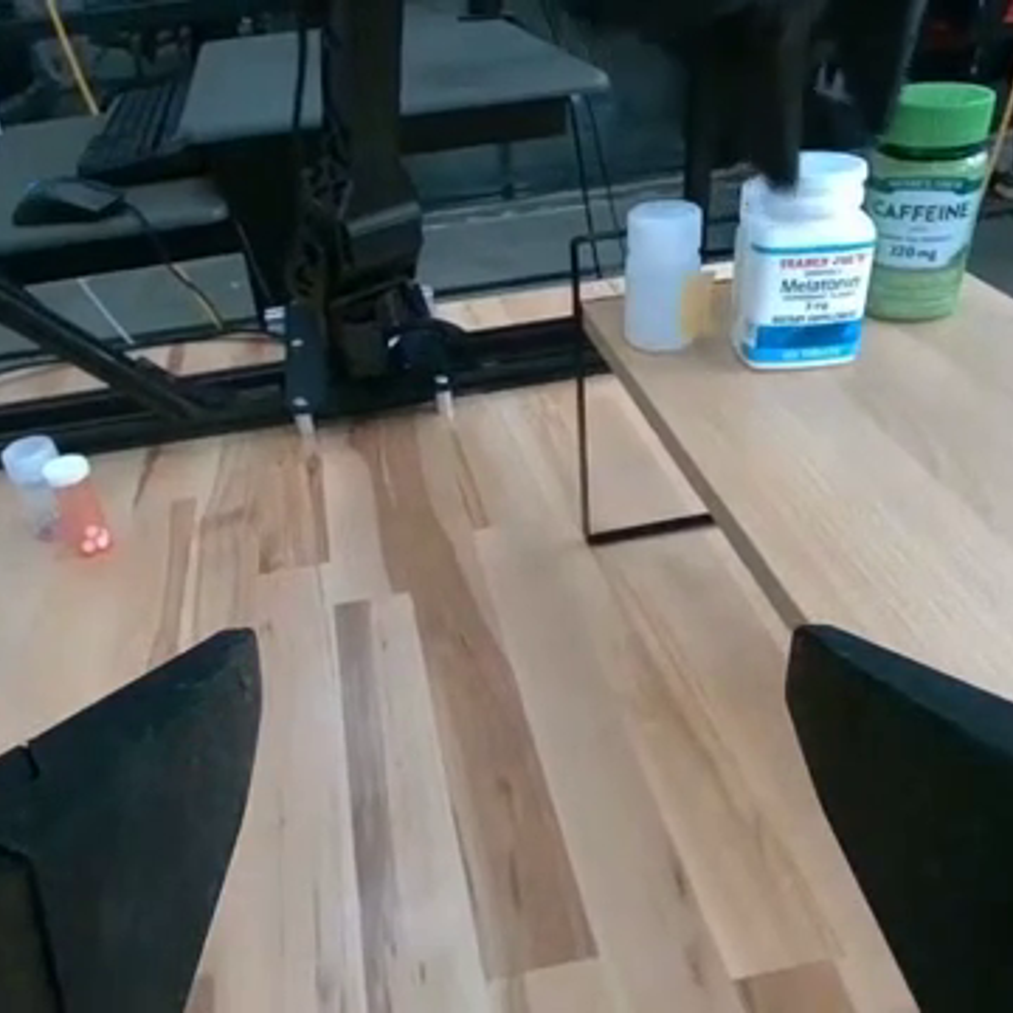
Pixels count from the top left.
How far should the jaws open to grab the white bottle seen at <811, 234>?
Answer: Approximately 2 inches.
